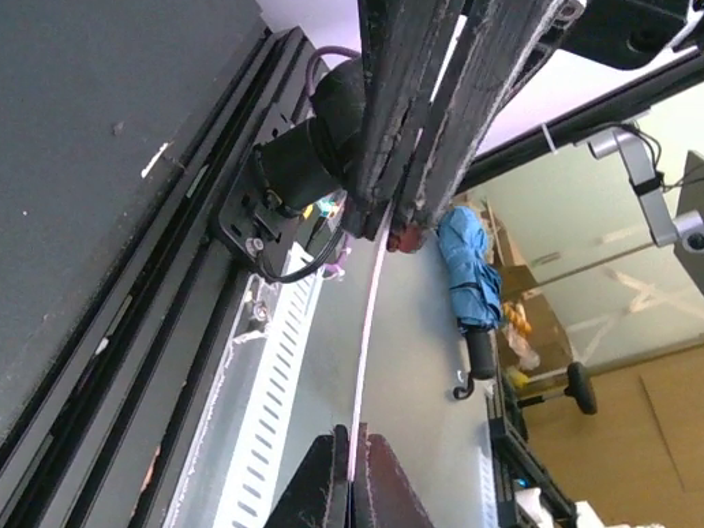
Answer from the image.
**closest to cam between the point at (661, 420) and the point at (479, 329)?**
the point at (479, 329)

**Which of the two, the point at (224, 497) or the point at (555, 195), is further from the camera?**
the point at (555, 195)

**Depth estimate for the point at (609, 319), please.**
12.2 ft

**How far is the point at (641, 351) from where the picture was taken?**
12.5 ft

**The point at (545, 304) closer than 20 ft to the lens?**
yes

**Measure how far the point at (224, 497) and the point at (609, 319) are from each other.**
12.8 ft

